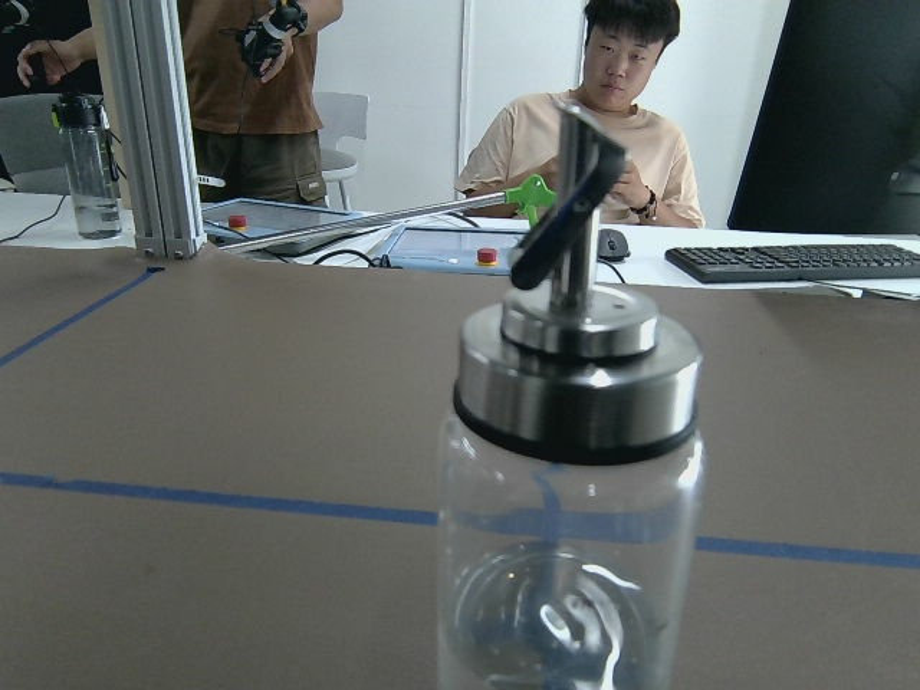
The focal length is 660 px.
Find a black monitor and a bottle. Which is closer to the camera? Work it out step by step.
Black monitor: at (831, 166), depth ≈ 74.3 cm
Bottle: at (572, 444), depth ≈ 12.4 cm
Comparison: 12.4 < 74.3
Answer: bottle
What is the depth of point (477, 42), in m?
2.38
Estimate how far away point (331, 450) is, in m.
0.39
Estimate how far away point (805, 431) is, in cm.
43.1
